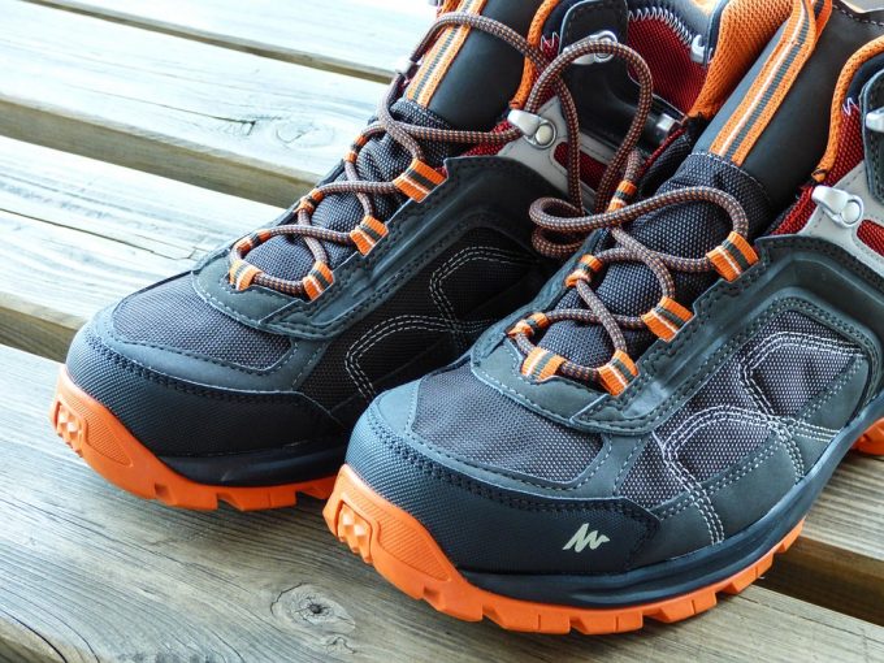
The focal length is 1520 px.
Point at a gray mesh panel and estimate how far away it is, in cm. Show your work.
Pixel: (498, 429)
Edge pixels: (417, 397), (588, 464)
Size in the image = sqrt((588 - 417)^2 + (464 - 397)^2) = 184 px
True size: about 6.4 cm
Distance = focal length * true size / size in the image = 1520 * 6.4 / 184 = 52.9 cm
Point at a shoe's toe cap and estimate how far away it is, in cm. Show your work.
Pixel: (485, 495)
Edge pixels: (355, 430), (628, 566)
Size in the image = sqrt((628 - 355)^2 + (566 - 430)^2) = 305 px
True size: about 10.4 cm
Distance = focal length * true size / size in the image = 1520 * 10.4 / 305 = 51.8 cm
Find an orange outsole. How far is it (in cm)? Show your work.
Pixel: (475, 602)
Edge pixels: (330, 528), (740, 590)
Size in the image = sqrt((740 - 330)^2 + (590 - 528)^2) = 415 px
True size: about 14.3 cm
Distance = focal length * true size / size in the image = 1520 * 14.3 / 415 = 52.4 cm
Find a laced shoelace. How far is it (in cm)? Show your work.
Pixel: (428, 173)
Edge pixels: (229, 271), (642, 60)
Size in the image = sqrt((642 - 229)^2 + (271 - 60)^2) = 464 px
True size: about 18.1 cm
Distance = focal length * true size / size in the image = 1520 * 18.1 / 464 = 59.3 cm
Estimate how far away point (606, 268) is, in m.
0.568
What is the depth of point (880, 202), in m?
0.549
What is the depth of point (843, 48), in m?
0.546
